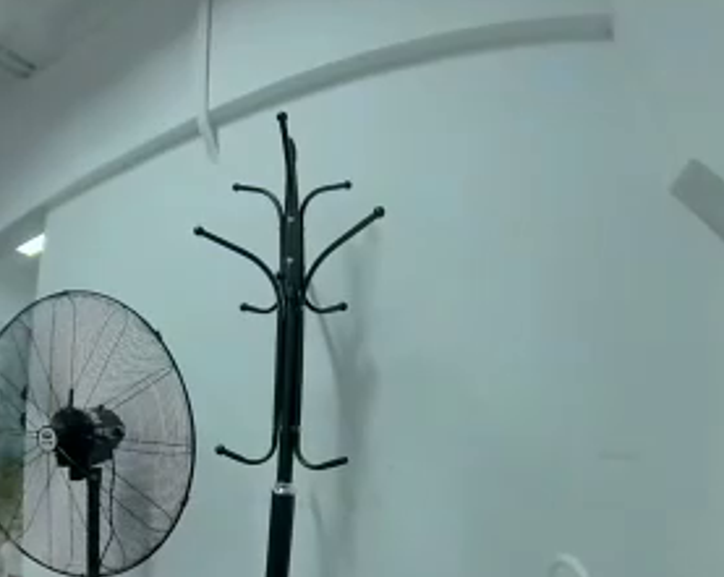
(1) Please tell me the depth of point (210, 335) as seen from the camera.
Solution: Estimated at 1067 mm.
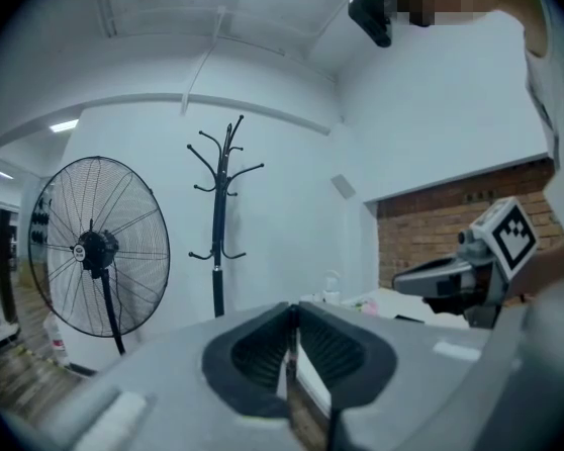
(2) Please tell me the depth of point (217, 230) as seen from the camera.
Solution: Estimated at 664 mm.
